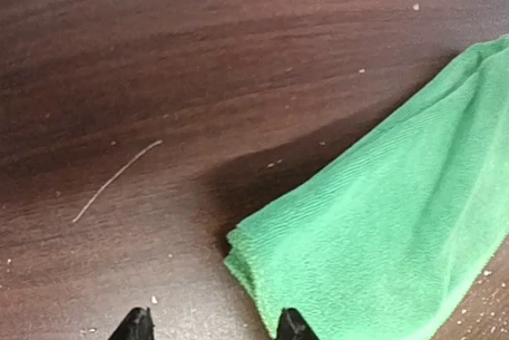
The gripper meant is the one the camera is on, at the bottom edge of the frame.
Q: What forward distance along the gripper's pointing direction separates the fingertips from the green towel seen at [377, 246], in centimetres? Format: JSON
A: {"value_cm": 8.1}
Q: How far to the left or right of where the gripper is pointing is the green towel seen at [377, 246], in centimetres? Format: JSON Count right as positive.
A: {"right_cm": 9.0}
